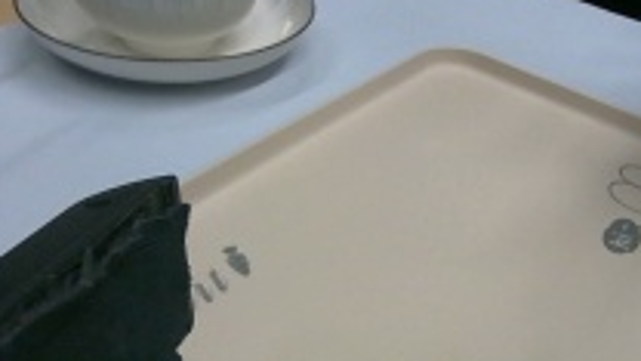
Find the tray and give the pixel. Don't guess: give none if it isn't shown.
(451, 322)
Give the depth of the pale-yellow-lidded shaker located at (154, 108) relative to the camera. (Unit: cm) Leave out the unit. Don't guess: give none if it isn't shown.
none
